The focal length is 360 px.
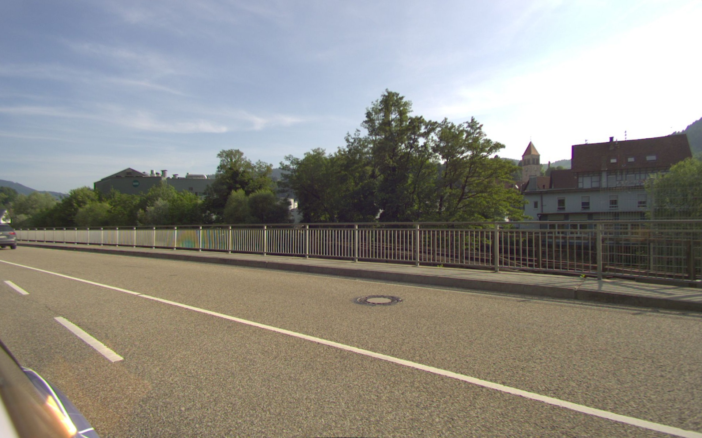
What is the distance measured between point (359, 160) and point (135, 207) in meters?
45.5

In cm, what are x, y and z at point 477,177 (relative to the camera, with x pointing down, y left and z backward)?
(-499, -1679, -4641)

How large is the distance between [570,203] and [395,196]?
31.3 meters

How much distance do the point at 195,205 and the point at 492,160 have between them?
4622cm

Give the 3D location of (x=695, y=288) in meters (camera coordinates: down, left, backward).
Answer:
(1.39, -7.07, -7.38)

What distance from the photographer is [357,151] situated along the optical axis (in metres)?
51.3

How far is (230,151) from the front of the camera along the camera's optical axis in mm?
62089

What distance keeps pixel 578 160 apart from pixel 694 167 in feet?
69.8

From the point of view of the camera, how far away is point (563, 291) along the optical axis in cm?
665

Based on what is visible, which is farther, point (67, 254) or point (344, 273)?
point (67, 254)

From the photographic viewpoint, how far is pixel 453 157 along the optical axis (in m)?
38.0

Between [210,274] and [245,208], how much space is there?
43460mm

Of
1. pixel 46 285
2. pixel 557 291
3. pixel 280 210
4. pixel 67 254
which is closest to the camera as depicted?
pixel 557 291

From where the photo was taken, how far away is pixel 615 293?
20.6ft

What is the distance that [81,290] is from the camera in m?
8.48

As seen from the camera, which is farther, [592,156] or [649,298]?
[592,156]

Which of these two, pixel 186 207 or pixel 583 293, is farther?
pixel 186 207

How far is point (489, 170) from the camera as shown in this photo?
1546 inches

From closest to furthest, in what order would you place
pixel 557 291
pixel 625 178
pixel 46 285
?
pixel 557 291
pixel 46 285
pixel 625 178

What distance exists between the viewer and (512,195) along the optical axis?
1621 inches

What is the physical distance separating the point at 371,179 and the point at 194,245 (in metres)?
37.7

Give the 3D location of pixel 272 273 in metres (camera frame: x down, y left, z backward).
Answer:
(1.62, 2.14, -10.79)

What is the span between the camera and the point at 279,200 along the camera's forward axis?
5584 cm
